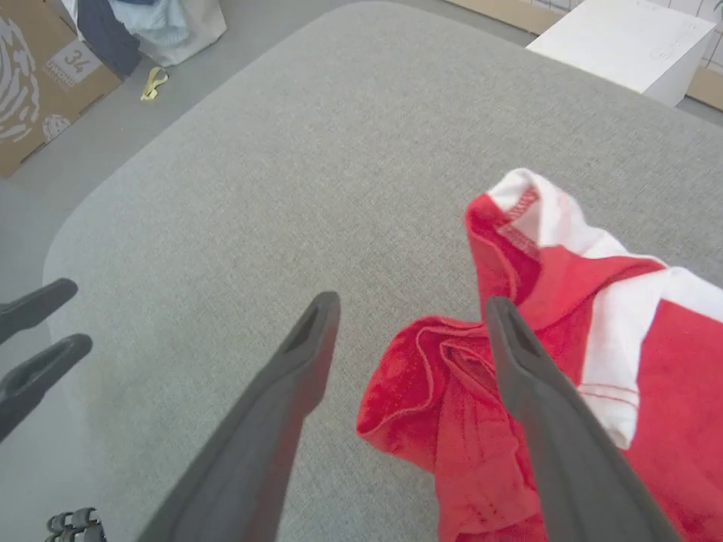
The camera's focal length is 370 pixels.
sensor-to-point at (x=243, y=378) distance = 25 centimetres
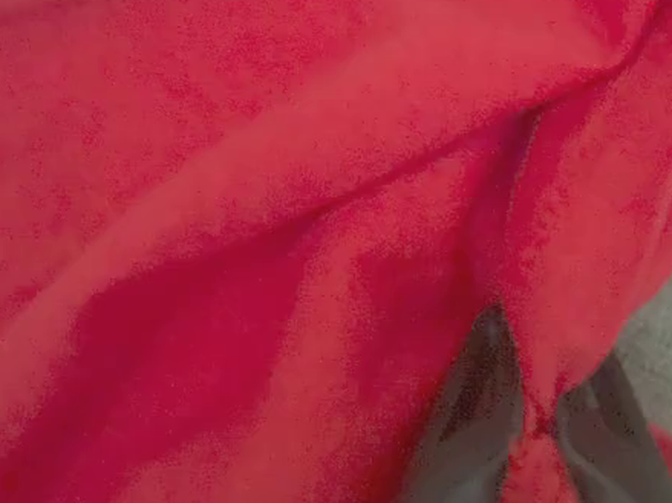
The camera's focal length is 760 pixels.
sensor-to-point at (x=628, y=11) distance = 10 centimetres
